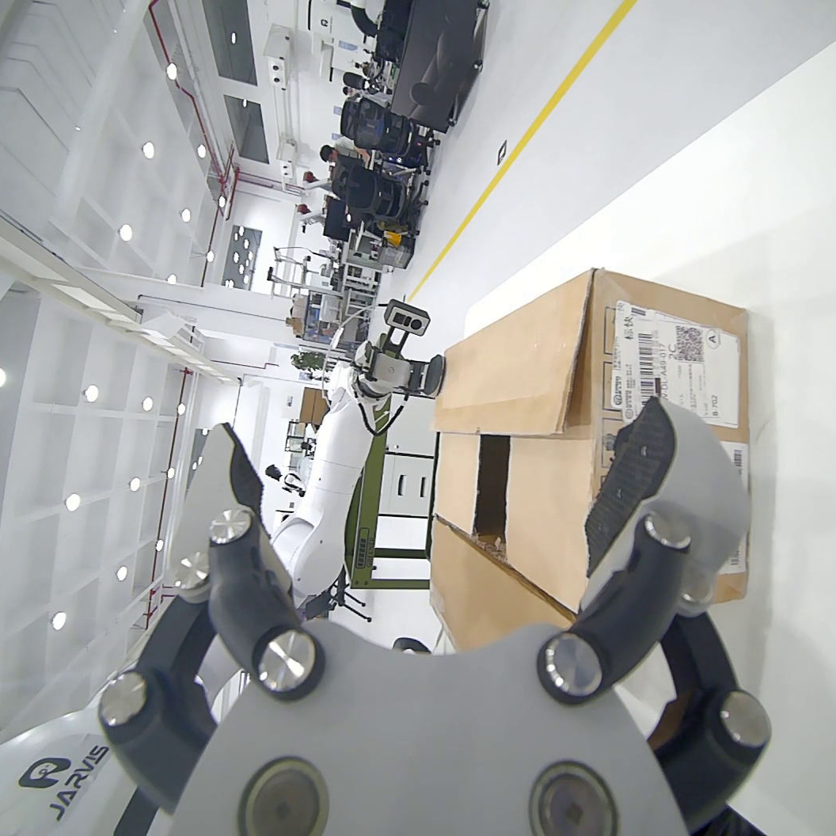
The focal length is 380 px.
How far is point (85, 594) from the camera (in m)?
4.830
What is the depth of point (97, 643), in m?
4.866
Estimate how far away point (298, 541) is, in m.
0.609
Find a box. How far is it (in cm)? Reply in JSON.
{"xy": [537, 396], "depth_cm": 29.6}
